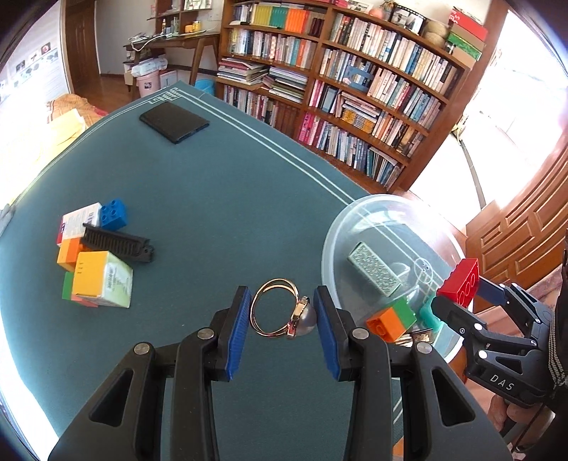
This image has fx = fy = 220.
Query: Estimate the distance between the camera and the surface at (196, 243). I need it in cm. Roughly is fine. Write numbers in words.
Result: twenty-three centimetres
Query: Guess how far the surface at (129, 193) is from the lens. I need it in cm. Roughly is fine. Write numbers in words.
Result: twenty-five centimetres
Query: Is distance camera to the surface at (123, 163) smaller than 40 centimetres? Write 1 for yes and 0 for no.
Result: 1
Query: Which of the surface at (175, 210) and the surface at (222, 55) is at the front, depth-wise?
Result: the surface at (175, 210)
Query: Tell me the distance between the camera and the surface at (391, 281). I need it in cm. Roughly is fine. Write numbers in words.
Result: twenty-one centimetres
